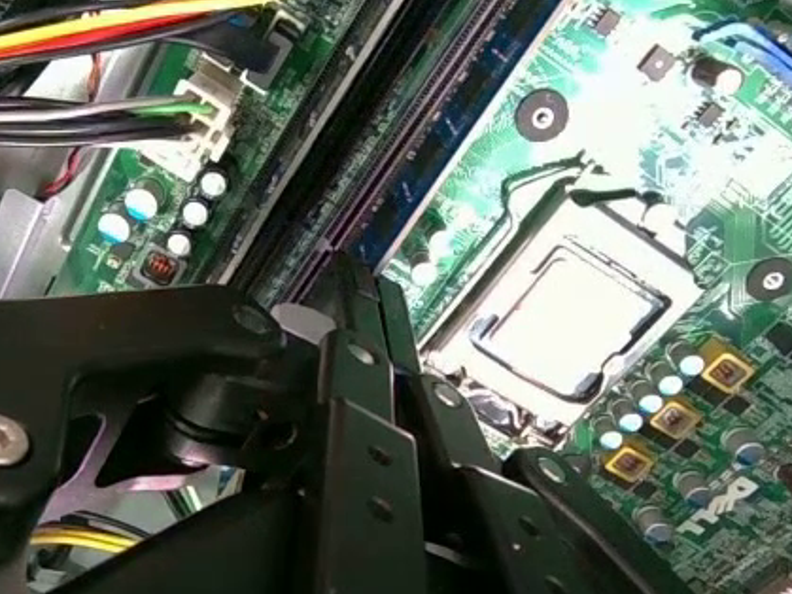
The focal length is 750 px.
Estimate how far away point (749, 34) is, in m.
0.15
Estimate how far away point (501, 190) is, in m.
0.18
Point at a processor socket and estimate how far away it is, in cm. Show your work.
Position in the image: (581, 292)
Edges: (491, 388), (639, 227)
Span in the image = √((639 - 491)² + (388 - 227)²) = 219 px
Actual span ≈ 5.5 cm
Depth = focal length × actual span / span in the image = 750 × 5.5 / 219 = 18.8 cm
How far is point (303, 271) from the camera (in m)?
0.19
